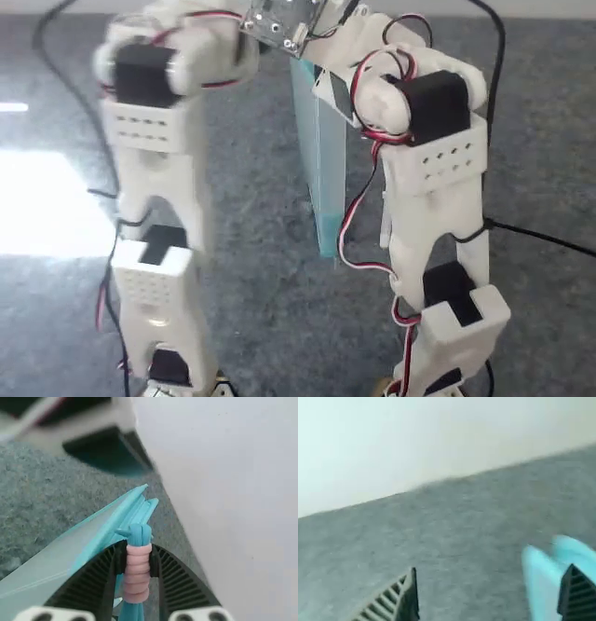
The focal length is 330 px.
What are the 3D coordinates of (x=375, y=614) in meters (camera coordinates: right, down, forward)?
(-0.022, 0.032, 0.100)

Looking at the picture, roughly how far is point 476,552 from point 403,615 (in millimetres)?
267

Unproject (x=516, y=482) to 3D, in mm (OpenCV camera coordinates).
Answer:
(86, -33, 409)

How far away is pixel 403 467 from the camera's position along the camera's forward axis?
1.342 feet

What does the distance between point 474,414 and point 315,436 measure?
0.17 m

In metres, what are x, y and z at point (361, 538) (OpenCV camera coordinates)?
(-0.100, 0.034, 0.390)

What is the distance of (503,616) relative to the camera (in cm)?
32.8

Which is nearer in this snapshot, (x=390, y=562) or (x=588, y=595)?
(x=588, y=595)

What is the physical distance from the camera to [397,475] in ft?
1.36

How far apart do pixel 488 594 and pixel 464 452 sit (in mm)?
175

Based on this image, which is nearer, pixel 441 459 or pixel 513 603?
pixel 513 603

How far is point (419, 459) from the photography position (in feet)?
1.33

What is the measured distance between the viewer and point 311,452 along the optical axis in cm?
38.1

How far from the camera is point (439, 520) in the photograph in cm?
39.2

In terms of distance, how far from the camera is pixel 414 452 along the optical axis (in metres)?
0.40

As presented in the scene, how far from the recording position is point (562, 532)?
1.210 ft

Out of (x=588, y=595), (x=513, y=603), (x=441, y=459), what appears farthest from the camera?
(x=441, y=459)

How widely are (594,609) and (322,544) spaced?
0.35m

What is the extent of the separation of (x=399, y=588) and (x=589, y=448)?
38.2 centimetres

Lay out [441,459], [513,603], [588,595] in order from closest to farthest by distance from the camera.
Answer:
[588,595]
[513,603]
[441,459]

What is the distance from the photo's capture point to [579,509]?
0.38 meters

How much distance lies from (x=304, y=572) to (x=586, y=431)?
1.258 feet
